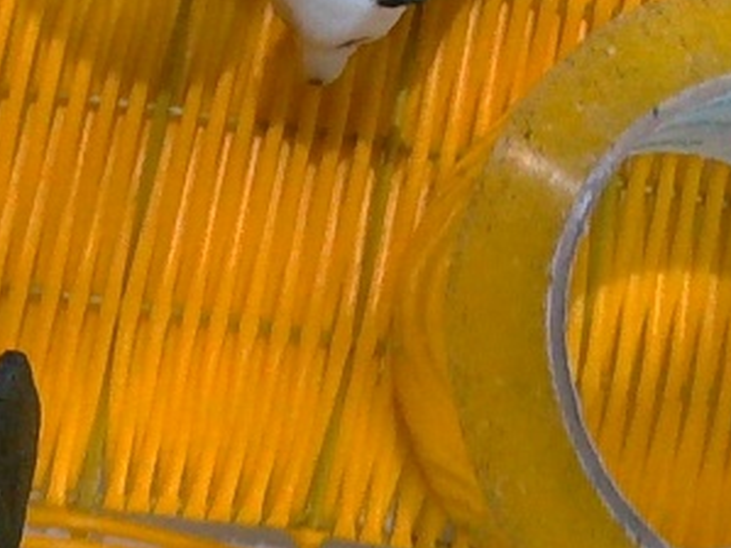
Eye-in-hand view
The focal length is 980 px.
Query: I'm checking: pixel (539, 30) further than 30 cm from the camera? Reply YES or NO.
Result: NO.
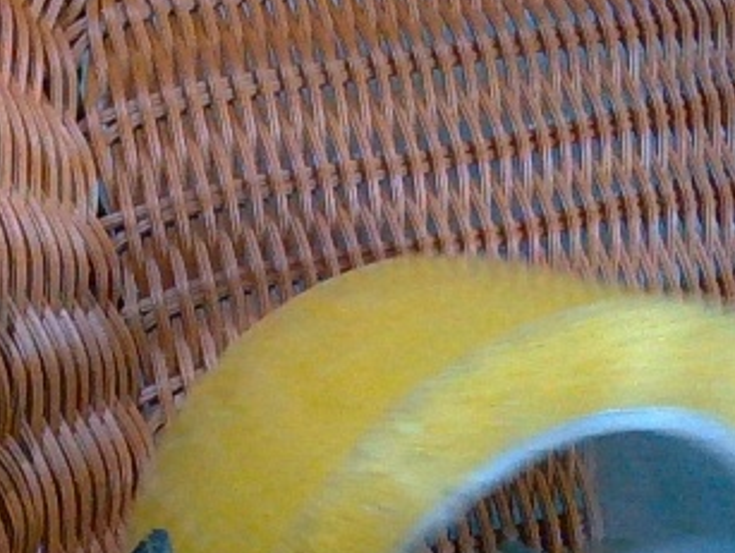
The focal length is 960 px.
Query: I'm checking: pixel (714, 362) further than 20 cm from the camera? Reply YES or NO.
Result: NO.
